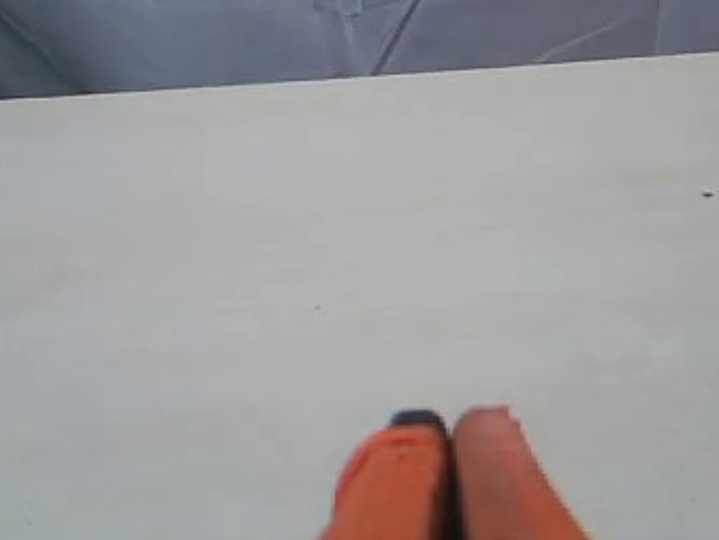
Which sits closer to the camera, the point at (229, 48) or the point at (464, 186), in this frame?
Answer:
the point at (464, 186)
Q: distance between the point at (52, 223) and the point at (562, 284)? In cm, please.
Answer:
roughly 25.7cm
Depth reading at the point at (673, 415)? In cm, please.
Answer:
roughly 40.9cm
